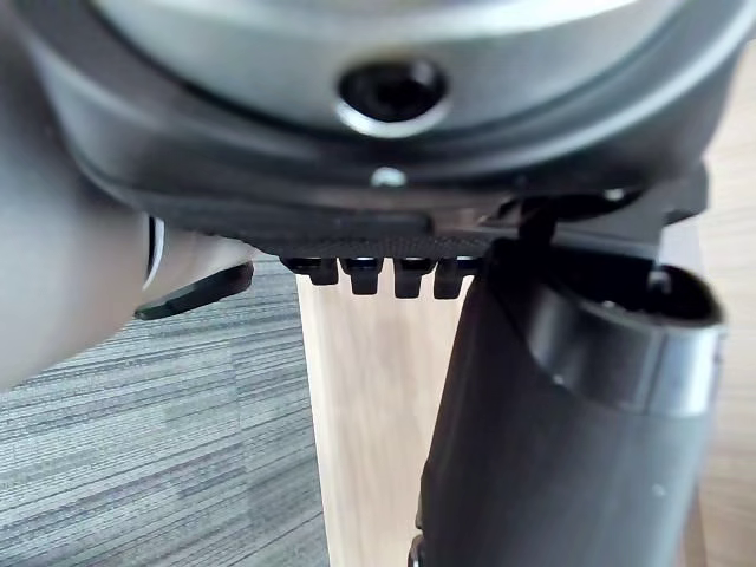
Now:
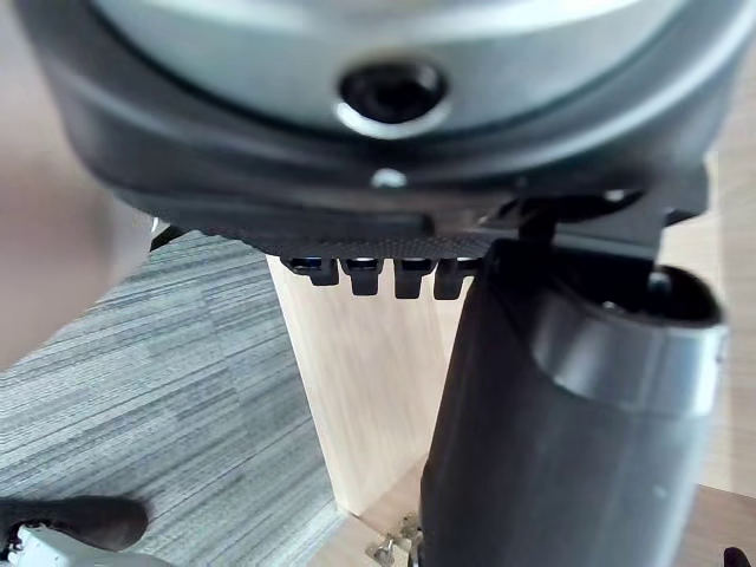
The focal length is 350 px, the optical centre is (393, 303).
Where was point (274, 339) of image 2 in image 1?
[296, 414]
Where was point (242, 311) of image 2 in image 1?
[268, 379]
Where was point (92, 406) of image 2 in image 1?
[94, 472]
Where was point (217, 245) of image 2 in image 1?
[256, 307]
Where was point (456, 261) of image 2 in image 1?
on the gripper
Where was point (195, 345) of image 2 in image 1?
[214, 412]
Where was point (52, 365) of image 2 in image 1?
[64, 420]
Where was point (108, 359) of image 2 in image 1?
[122, 420]
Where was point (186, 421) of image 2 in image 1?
[187, 500]
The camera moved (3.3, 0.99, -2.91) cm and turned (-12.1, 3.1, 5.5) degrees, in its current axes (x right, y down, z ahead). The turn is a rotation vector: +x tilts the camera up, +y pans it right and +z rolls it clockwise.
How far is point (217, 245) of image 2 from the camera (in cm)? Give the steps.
Same point in image 1: (256, 307)
Lens distortion: small
Without the rotation = (256, 307) rotated by (12.1, -3.1, -5.5) degrees = (229, 246)
Shift in x = 229 - 217 = 12 px
Pixels from centre = 229 - 393 = -164 px
Depth = (focal length * move right - pixels from centre * move ahead) / shift = (350 * 3.3 - (-164) * (-2.91)) / 12 = (1155 - 477.24) / 12 = 677.76 / 12 = 56.5 cm
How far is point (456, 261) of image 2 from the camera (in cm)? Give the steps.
Same point in image 1: it moves with the camera, so can't triangulate
Depth by eye ≈ 11.9 cm
